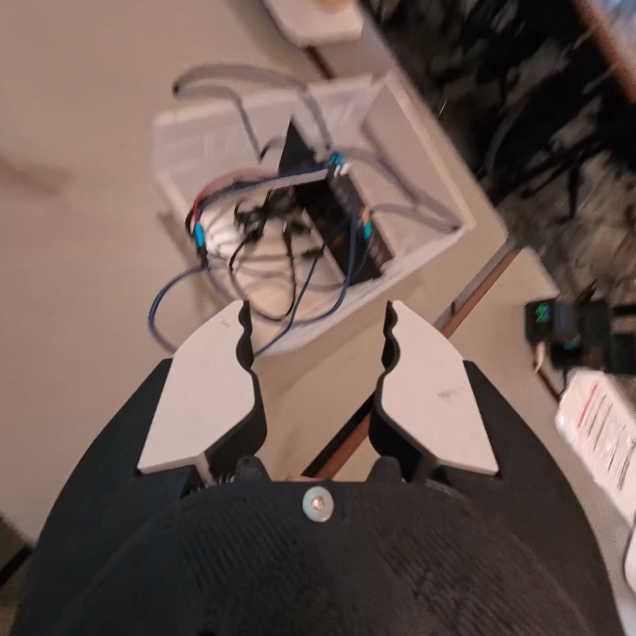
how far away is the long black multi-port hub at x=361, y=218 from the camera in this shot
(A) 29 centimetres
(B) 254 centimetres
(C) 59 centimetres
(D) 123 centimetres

(A) 29 centimetres

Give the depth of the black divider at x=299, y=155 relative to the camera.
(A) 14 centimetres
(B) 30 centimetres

(B) 30 centimetres

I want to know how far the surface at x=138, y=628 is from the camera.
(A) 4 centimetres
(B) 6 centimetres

(A) 4 centimetres

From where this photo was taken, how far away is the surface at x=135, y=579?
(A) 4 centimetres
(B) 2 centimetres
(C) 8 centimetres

(A) 4 centimetres

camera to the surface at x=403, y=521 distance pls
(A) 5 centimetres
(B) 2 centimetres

(A) 5 centimetres

